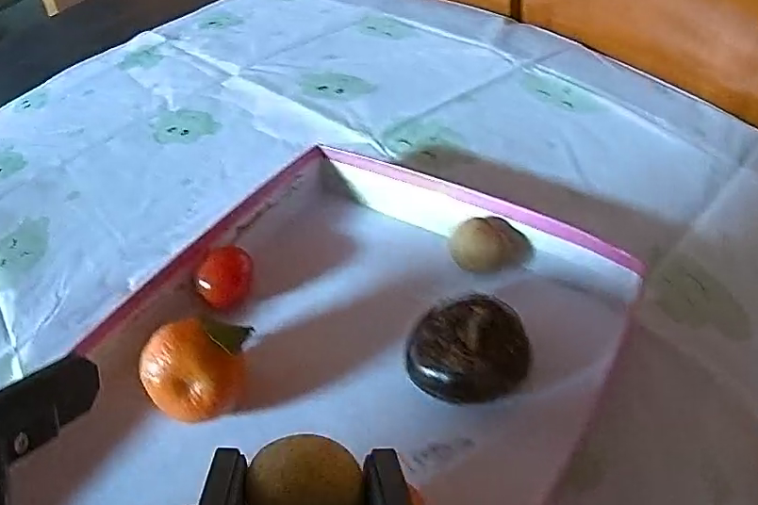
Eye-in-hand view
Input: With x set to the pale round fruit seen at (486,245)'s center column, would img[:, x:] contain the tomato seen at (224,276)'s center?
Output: no
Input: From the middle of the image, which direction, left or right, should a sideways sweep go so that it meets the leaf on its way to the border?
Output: left
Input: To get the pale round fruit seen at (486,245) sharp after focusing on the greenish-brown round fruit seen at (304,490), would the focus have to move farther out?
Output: yes
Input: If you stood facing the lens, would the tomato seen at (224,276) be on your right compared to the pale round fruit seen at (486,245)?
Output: yes
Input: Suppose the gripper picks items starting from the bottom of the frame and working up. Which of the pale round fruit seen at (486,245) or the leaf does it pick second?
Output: the pale round fruit
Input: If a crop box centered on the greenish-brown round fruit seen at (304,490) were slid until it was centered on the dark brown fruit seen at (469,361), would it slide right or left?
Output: right
